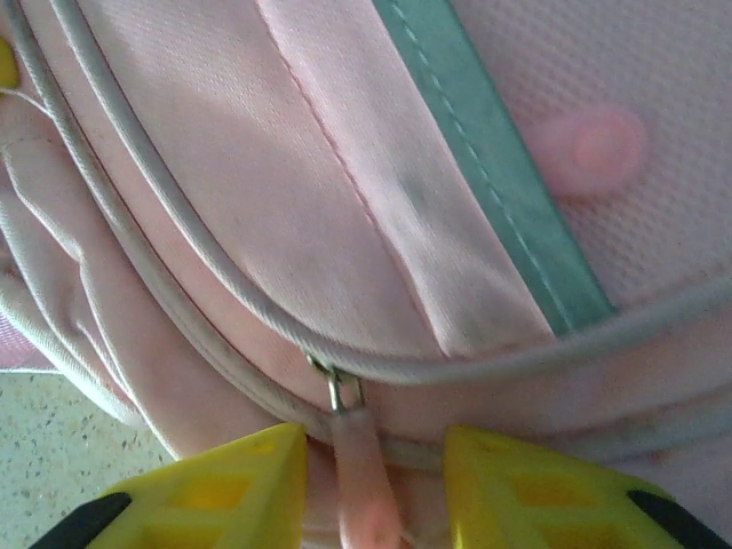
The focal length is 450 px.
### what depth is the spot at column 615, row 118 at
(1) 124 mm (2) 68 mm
2

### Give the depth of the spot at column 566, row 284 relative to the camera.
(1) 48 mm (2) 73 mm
2

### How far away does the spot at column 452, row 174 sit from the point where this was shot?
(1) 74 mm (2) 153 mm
1

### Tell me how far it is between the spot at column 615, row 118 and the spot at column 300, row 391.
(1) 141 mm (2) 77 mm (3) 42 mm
2

